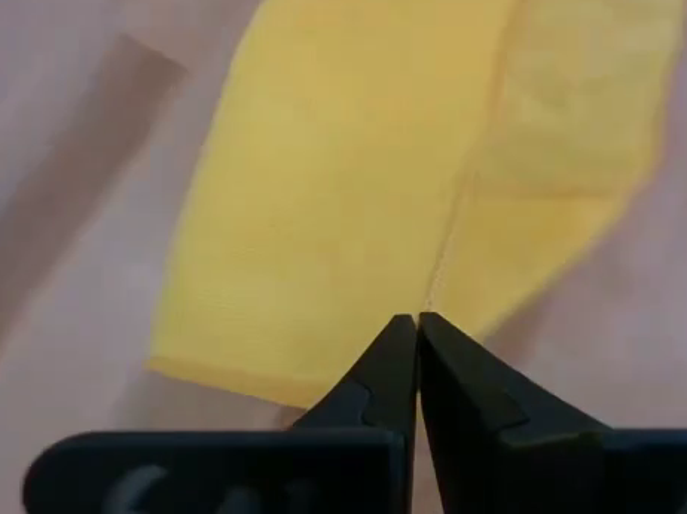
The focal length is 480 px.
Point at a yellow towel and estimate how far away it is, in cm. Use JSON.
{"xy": [431, 150], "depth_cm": 20.3}
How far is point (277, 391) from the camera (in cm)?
17.6
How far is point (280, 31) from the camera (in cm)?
19.9
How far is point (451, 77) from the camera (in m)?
0.212
